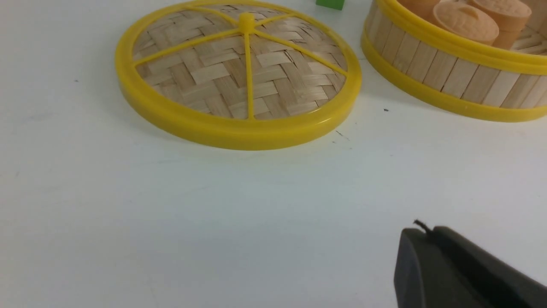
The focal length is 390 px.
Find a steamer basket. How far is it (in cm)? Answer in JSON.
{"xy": [481, 80], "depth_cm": 33.7}
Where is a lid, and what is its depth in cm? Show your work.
Pixel: (242, 61)
Endpoints: (133, 66), (359, 82)
Span in pixels = √((359 − 133)² + (82 − 66)²) = 227 px
Real span ≈ 19.3 cm
Distance = focal length × real span / span in pixels = 390 × 19.3 / 227 = 33.2 cm
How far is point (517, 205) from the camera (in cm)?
28.7
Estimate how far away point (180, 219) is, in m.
0.238
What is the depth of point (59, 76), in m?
0.321
